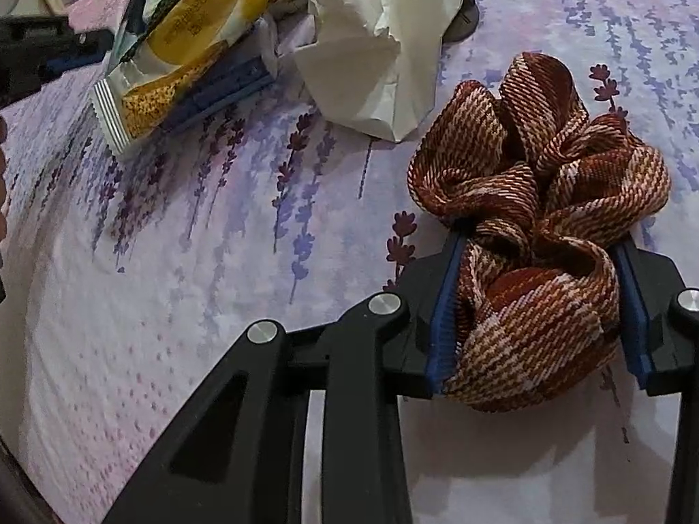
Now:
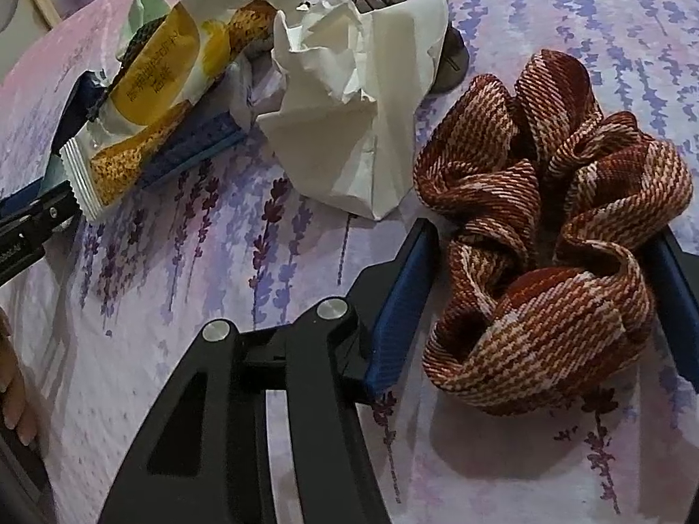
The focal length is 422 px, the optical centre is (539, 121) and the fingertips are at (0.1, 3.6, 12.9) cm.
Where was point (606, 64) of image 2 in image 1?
[598, 19]
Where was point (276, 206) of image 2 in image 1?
[302, 136]
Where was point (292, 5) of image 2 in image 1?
out of view
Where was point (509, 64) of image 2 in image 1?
[513, 20]
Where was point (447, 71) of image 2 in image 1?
[460, 24]
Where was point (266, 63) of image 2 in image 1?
[290, 23]
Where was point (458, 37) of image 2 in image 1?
out of view
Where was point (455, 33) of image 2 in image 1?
out of view
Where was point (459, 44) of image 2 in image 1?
[471, 2]
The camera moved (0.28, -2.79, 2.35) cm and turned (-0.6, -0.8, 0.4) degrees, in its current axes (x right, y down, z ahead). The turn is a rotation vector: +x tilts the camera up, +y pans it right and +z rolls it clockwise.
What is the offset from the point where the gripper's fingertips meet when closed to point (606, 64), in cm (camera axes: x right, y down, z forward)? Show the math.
Match in image 1: (598, 19)
Lens distortion: small
Without the rotation = (598, 19) rotated by (0.6, 0.8, -0.4) degrees = (603, 14)
Parallax in y = 14 - 64 = -50 px
Pixels from centre = 14 - 121 = -107 px
Depth = (focal length * move down - pixels from centre * move ahead) / parallax = (422 * (-2.79) - (-107) * 2.35) / (-50) = (-1177.38 - (-251.45)) / (-50) = -925.93 / (-50) = 18.5 cm
Right of the camera = (x - centre x) * depth / focal length = (606 - 539) * 18.5 / 422 = 2.9 cm
Down from the camera = (y - centre y) * depth / focal length = (64 - 121) * 18.5 / 422 = -2.5 cm
Offset = (right, down, depth) - fingertips = (2.9, -2.5, 18.5) - (0.1, 3.6, 12.9) = (2.8, -6.1, 5.6) cm
Between the fingers? no
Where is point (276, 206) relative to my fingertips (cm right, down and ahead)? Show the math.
Match in image 1: (302, 136)
Lens distortion: too large to triangulate
Depth ~ 14.0 cm
Right of the camera ~ -10.3 cm
Down from the camera ~ 3.3 cm
Offset = (right, down, depth) - fingertips = (-10.3, 3.3, 14.0) - (0.1, 3.6, 12.9) = (-10.4, -0.3, 1.1) cm
Between the fingers? no
